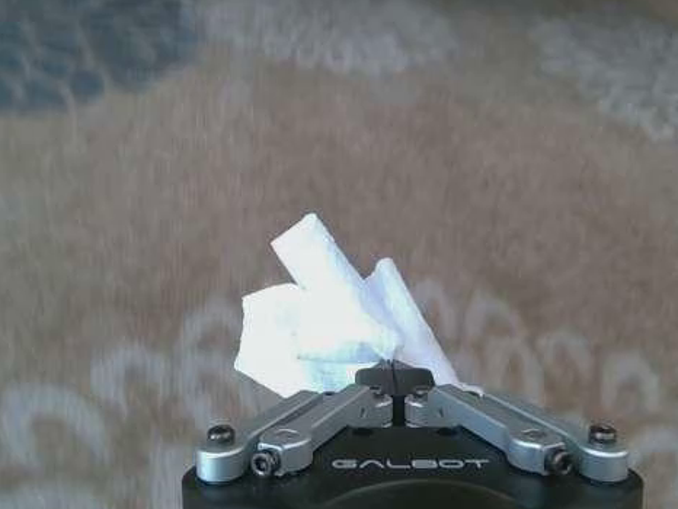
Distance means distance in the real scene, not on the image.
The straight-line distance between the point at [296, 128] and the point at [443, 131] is 5.3 inches.
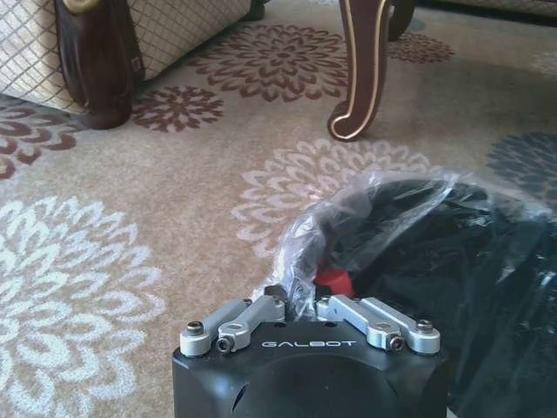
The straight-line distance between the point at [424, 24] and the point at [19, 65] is 53.4 inches.
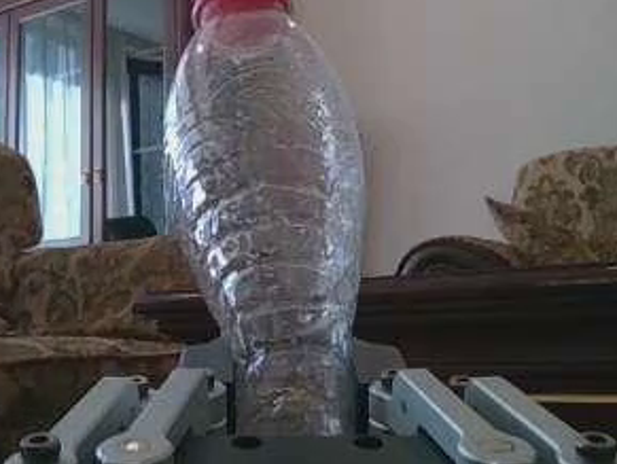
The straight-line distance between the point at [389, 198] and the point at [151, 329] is 64.6 inches.
